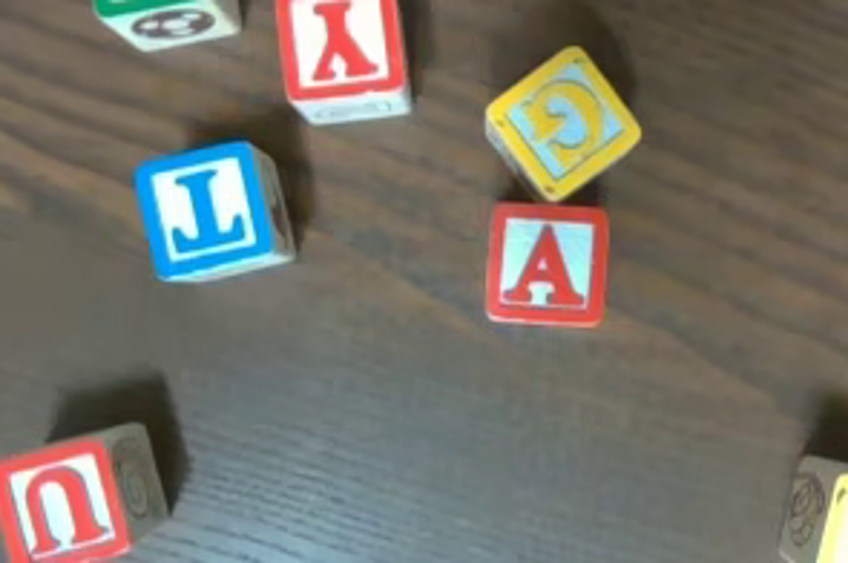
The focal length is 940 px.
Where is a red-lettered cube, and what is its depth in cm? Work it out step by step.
Pixel: (340, 21)
Endpoints: (283, 57), (403, 44)
Size in pixels = sqrt((403 - 283)**2 + (57 - 44)**2) = 121 px
Physical size ~ 3.1 cm
Distance from the camera = focal length * physical size / size in pixels = 940 * 3.1 / 121 = 24.1 cm
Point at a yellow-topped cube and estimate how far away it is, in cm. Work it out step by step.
Pixel: (559, 122)
Endpoints: (511, 164), (612, 89)
Size in pixels = sqrt((612 - 511)**2 + (164 - 89)**2) = 126 px
Physical size ~ 3.2 cm
Distance from the camera = focal length * physical size / size in pixels = 940 * 3.2 / 126 = 23.9 cm
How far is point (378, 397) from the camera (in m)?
0.27
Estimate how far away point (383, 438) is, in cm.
26.7
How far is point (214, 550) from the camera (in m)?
0.26
